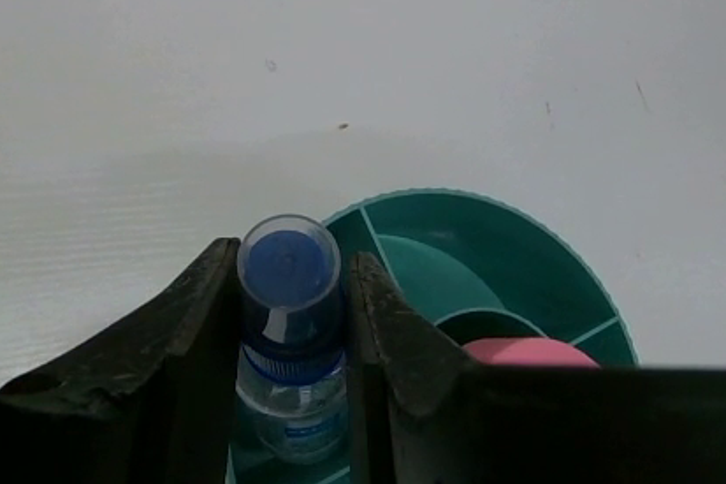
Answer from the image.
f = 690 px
the teal cup at [535, 261] lateral position vs fingertips: 85 mm to the right
forward gap from the jaw tips along the gripper's axis to the teal cup at [535, 261]: 61 mm
